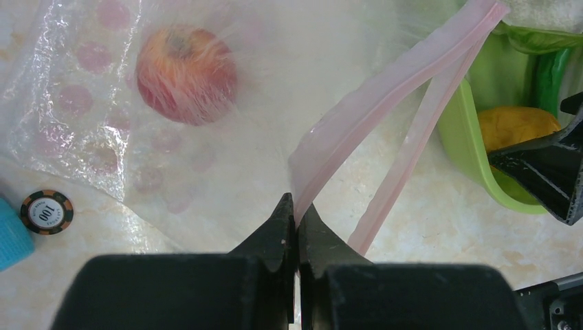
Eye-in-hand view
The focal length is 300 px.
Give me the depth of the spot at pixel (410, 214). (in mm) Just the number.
316

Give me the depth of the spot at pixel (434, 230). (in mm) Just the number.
323

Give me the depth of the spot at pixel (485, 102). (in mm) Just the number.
315

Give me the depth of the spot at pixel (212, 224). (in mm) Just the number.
285

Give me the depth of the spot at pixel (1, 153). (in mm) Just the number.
250

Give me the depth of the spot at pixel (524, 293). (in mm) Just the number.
349

